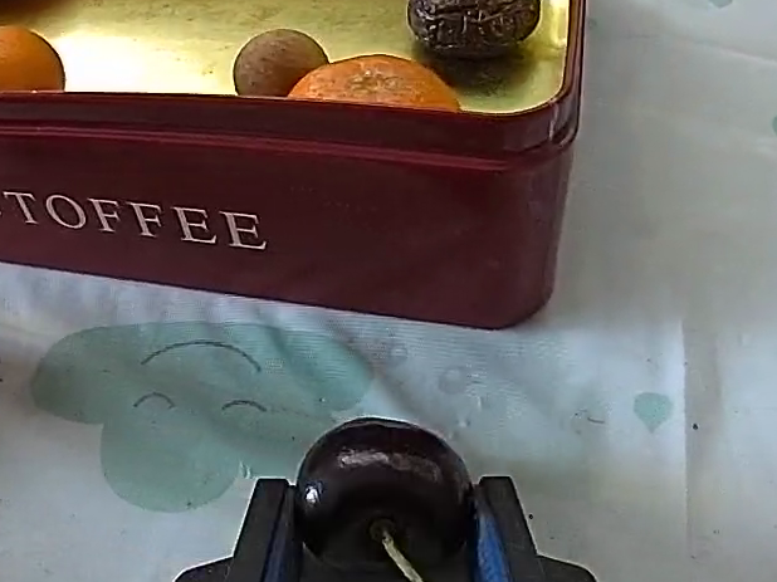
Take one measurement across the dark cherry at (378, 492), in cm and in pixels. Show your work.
Real size ≈ 2.7 cm
Edges: (294, 492), (472, 492)
Size in pixels = 472 − 294 = 178 px
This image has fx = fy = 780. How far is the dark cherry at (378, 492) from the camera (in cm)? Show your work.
Distance from the camera = focal length × real size / size in pixels = 780 × 2.7 / 178 = 11.8 cm
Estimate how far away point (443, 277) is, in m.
0.146
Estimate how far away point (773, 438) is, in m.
0.134
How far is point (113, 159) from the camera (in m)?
0.138
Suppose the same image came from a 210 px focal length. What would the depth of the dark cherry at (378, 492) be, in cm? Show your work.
Distance from the camera = focal length × real size / size in pixels = 210 × 2.7 / 178 = 3.2 cm
